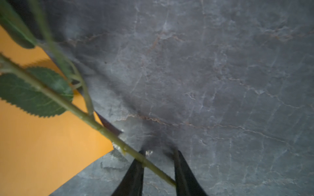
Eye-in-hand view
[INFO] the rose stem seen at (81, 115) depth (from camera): 8 cm
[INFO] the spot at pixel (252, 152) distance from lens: 10 cm
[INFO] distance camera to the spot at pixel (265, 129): 10 cm
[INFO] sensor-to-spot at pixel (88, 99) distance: 8 cm
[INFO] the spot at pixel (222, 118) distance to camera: 9 cm
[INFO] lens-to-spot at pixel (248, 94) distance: 9 cm
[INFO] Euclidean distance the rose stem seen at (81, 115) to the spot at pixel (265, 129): 15 cm
